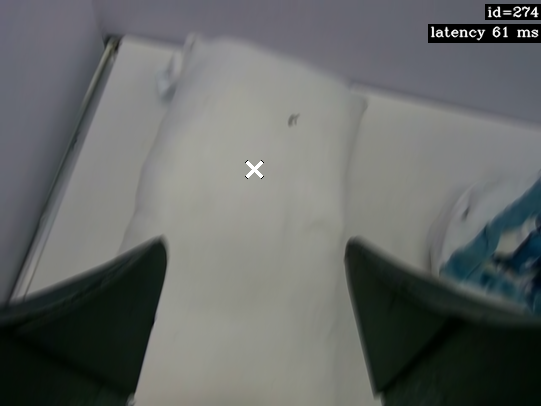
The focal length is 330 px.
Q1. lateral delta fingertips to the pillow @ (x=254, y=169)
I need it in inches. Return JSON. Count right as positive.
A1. {"right_in": -0.6}

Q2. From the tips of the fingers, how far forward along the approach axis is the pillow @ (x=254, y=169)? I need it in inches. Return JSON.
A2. {"answer_in": 8.4}

